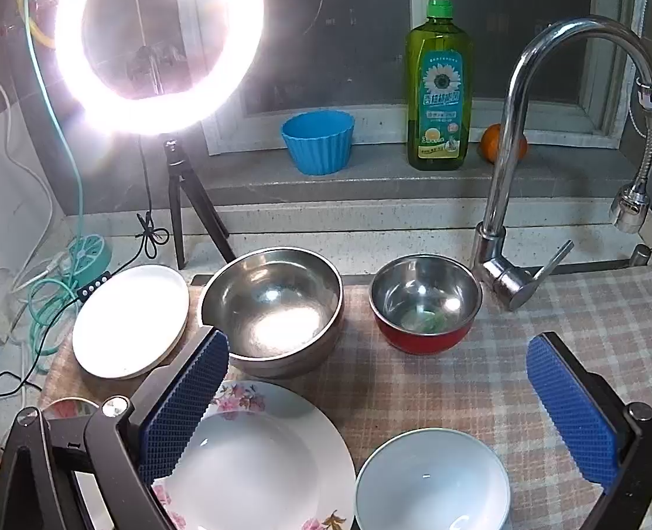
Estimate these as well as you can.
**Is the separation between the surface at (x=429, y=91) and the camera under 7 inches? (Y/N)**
N

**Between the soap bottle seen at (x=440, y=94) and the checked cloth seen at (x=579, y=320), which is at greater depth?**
soap bottle

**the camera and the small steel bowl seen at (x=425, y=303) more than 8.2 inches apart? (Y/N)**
Y

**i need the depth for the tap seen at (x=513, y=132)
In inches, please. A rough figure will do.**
11

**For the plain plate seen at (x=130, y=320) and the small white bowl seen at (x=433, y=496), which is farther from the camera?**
plain plate

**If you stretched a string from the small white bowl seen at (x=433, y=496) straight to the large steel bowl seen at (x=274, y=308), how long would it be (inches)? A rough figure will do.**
10

